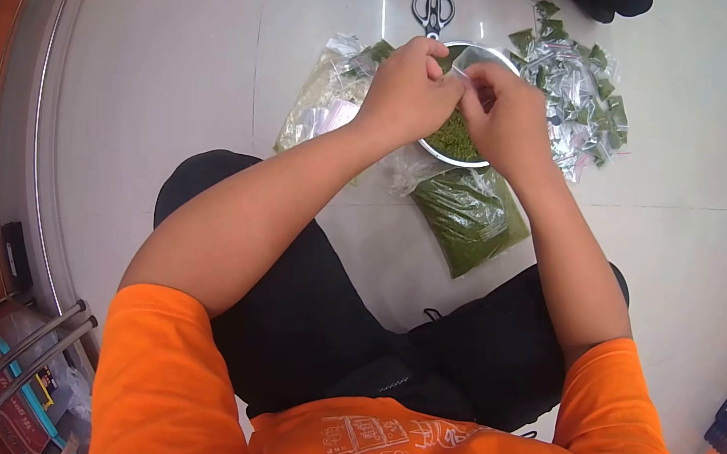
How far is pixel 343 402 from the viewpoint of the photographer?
0.330m

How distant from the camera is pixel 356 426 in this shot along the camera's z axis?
23.5cm

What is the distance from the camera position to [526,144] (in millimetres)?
246

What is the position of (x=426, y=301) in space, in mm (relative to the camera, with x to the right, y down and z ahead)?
(134, 163, 651)

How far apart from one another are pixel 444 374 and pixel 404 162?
37.0 centimetres

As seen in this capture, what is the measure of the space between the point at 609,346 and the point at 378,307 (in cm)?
47.3

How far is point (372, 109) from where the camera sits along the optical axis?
260 millimetres

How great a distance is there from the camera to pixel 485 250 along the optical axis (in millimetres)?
569

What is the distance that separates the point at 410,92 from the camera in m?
0.249

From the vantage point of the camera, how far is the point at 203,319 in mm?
212

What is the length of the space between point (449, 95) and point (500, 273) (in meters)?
0.491

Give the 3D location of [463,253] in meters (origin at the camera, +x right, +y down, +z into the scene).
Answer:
(0.192, 0.052, 0.577)

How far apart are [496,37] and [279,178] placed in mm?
565

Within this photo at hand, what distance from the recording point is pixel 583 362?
249 millimetres

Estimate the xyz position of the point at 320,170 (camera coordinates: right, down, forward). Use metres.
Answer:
(-0.034, -0.044, 0.240)

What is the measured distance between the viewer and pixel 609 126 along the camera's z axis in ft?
1.713

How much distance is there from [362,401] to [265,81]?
1.922 feet

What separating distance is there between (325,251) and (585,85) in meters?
0.616
